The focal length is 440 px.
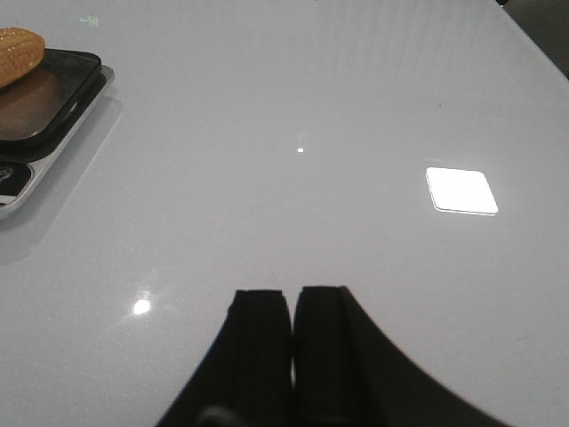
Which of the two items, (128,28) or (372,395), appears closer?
(372,395)

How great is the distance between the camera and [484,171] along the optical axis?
1.217ft

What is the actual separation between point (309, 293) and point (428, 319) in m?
0.17

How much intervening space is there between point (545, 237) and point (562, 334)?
8.3cm

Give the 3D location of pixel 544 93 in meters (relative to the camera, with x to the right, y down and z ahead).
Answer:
(0.287, -0.119, 0.482)

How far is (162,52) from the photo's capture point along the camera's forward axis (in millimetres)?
501

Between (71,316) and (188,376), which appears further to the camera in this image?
(71,316)

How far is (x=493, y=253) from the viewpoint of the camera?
30.1 centimetres

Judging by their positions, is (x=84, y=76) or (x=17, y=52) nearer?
(x=17, y=52)

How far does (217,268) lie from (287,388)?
8.01 inches

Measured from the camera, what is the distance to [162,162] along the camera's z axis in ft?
1.16

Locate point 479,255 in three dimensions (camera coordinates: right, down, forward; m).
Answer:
(0.134, 0.036, 0.299)

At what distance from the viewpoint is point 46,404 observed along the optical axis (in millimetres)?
211

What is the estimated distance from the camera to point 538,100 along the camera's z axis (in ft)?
1.54

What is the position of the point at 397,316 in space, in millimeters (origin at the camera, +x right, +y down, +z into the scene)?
(69, 67, 259)

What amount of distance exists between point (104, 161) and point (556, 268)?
337mm

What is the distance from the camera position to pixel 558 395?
0.753ft

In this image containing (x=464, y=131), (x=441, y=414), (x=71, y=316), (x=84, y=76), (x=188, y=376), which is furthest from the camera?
(x=464, y=131)

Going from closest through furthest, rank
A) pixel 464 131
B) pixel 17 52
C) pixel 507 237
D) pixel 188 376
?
pixel 188 376 → pixel 507 237 → pixel 17 52 → pixel 464 131

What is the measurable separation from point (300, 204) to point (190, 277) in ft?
0.33

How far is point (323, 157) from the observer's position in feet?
1.22

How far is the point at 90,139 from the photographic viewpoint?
369 millimetres

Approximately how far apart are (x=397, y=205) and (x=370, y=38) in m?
0.32
